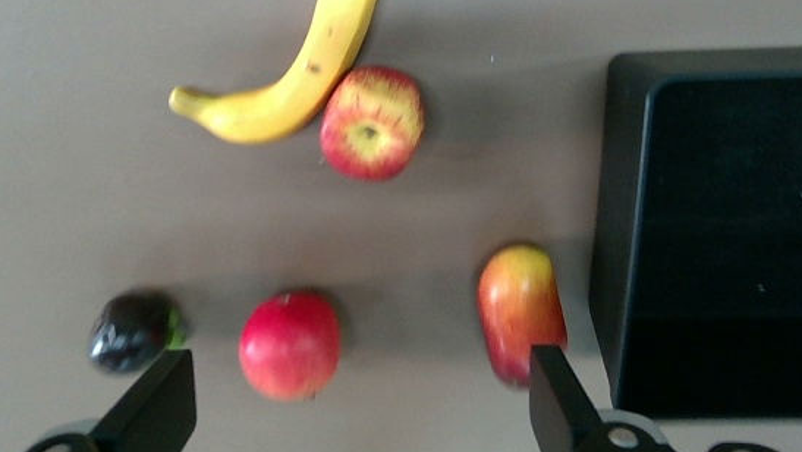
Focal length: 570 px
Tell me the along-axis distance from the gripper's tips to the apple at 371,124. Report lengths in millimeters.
194mm
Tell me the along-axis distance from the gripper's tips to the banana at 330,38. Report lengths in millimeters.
208mm
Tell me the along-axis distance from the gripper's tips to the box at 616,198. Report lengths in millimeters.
210mm
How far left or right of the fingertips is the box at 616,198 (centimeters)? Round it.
Right: 15cm
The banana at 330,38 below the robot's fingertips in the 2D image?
No
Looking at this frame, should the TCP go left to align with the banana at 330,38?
Yes
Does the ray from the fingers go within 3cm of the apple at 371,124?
No
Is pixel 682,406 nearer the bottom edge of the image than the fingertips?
Yes
